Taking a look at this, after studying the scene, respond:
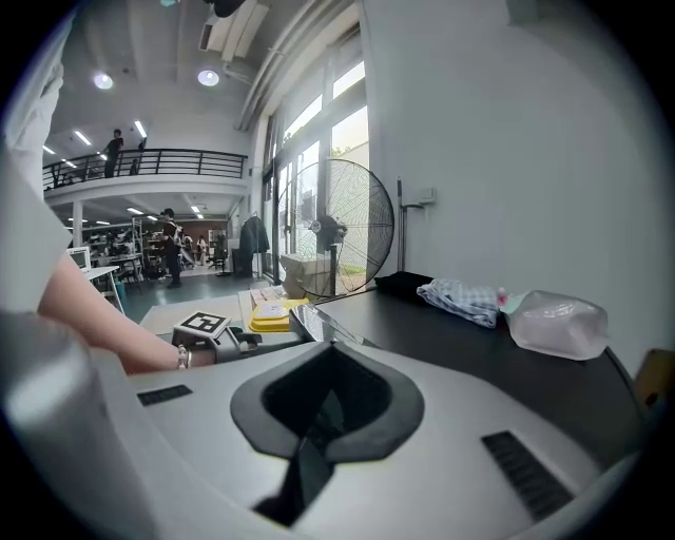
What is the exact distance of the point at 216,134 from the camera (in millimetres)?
3928

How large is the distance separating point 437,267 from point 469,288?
42.0 centimetres

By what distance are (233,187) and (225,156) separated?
48.15 inches

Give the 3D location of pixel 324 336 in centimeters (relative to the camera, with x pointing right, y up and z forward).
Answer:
(-1.5, -10.5, 21.5)

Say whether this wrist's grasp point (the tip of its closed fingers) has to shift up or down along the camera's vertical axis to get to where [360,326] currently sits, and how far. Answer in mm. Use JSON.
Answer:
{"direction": "down", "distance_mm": 57}

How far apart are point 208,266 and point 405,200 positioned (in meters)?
6.809

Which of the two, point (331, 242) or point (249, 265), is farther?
point (249, 265)

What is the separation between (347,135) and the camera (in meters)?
1.616

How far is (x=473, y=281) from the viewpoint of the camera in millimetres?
612

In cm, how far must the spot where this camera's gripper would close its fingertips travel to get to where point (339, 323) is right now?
17.8

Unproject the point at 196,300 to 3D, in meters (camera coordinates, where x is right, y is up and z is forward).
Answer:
(-2.609, -0.689, 2.410)

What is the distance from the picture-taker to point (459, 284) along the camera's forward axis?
41.1 centimetres

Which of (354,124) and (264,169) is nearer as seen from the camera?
(354,124)

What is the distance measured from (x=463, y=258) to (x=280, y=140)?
4.368m

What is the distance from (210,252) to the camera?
518.8 centimetres

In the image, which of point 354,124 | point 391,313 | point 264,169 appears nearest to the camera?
point 391,313

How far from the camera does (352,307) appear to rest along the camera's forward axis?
13.60 inches

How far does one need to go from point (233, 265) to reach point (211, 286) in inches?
63.44

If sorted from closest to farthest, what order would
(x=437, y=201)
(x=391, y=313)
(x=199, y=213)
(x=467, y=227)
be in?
(x=391, y=313) < (x=467, y=227) < (x=437, y=201) < (x=199, y=213)

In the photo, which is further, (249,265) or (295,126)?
(249,265)

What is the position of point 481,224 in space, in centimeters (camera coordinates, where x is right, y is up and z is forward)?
(66.5, 18.0, 56.1)

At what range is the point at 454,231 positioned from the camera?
0.664 meters

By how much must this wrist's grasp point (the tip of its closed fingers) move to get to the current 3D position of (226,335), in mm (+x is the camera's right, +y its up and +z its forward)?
(-145, -48, 80)

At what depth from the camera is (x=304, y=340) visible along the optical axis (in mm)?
249

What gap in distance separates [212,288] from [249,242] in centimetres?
140.5

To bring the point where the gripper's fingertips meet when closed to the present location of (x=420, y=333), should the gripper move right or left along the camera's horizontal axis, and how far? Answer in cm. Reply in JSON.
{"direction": "right", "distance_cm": 14.7}

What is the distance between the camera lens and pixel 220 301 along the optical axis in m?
2.485
